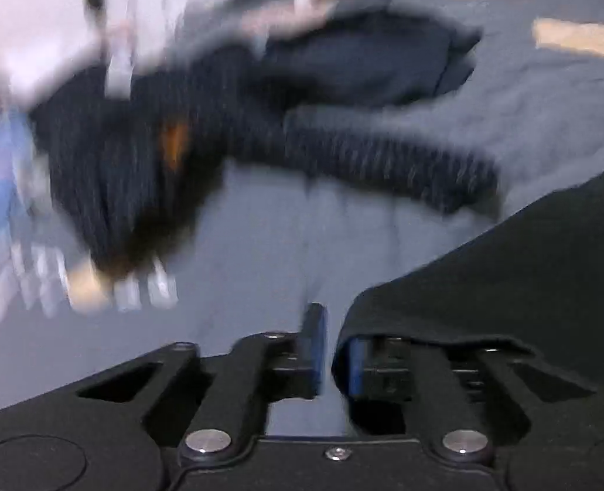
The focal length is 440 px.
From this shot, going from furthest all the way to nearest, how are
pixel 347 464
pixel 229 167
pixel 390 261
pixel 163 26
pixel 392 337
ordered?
pixel 163 26 → pixel 229 167 → pixel 390 261 → pixel 392 337 → pixel 347 464

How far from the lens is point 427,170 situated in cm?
30.2

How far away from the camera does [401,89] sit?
0.454m

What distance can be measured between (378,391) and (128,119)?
38.3cm

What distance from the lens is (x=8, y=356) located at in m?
0.281

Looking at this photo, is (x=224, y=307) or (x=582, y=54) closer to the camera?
(x=224, y=307)

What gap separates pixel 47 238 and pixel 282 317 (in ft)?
0.917

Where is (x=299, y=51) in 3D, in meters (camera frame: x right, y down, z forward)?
(-0.008, -0.289, 0.611)

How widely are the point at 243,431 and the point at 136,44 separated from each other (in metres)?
1.755

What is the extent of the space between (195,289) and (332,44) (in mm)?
458

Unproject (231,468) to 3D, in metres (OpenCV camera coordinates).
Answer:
(-0.011, 0.033, 0.059)

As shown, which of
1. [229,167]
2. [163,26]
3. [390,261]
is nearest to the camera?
[390,261]

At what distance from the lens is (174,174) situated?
0.344 metres

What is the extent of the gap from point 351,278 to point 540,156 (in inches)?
8.06

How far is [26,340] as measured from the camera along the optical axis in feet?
0.962

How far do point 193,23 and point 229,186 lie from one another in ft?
3.619

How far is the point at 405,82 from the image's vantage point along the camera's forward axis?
47.0cm

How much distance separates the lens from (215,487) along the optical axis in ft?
0.179

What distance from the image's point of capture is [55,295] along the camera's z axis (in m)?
0.330

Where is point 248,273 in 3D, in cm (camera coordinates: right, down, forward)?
(-3.7, 2.0, 30.6)

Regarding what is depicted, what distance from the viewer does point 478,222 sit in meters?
0.290

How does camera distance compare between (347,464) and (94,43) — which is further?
(94,43)
